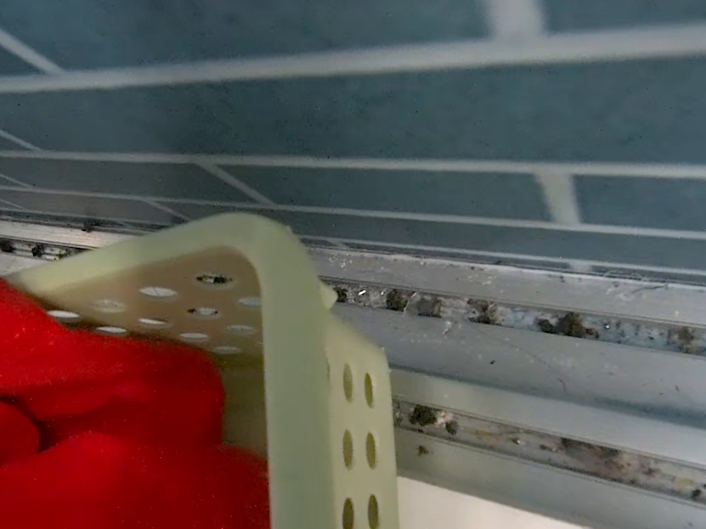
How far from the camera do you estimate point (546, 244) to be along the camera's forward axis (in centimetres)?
18.4

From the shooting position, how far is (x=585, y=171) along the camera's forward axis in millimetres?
127

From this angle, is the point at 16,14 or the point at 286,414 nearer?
the point at 286,414

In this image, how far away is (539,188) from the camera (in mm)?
141

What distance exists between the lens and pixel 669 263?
17.8 cm

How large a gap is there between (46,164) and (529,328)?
0.184m

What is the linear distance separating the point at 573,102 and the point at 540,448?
0.362 ft

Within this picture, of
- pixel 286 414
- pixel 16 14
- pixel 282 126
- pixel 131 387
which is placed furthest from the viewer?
pixel 131 387

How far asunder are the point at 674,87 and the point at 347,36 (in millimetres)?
49

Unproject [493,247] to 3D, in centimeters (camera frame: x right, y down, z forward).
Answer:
(4.6, -0.4, 19.9)

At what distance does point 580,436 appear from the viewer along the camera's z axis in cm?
16.8

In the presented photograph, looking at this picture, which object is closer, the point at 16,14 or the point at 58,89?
the point at 16,14

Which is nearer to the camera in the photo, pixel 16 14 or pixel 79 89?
pixel 16 14

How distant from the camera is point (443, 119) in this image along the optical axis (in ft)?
0.380

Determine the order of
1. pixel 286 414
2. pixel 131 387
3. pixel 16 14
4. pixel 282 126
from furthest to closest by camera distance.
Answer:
pixel 131 387, pixel 282 126, pixel 16 14, pixel 286 414

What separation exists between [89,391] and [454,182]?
4.34 inches

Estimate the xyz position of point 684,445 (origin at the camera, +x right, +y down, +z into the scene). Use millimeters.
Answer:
(89, 47, 158)

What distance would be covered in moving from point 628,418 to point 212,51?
0.142 m

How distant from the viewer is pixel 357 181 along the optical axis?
0.160m

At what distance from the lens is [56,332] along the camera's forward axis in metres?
0.138

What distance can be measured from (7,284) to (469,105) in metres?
0.113

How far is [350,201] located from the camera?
18.0 cm

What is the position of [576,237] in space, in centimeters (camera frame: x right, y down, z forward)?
(6.2, -0.6, 17.0)
